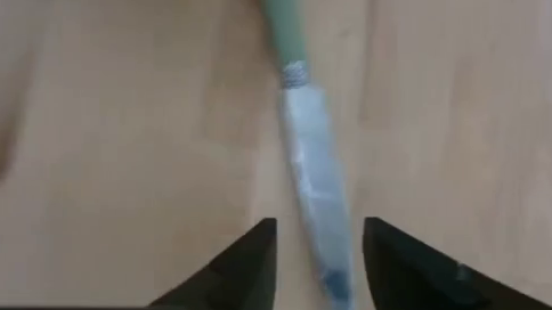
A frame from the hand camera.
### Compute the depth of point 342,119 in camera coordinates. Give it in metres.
It's 0.169 m away.

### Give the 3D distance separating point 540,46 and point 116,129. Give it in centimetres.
About 22.3 cm, straight-line.

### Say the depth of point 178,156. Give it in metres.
0.151 m from the camera.

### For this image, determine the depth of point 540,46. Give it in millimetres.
About 202 mm from the camera.

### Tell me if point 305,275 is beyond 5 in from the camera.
Yes.

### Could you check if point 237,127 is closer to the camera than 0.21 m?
Yes.

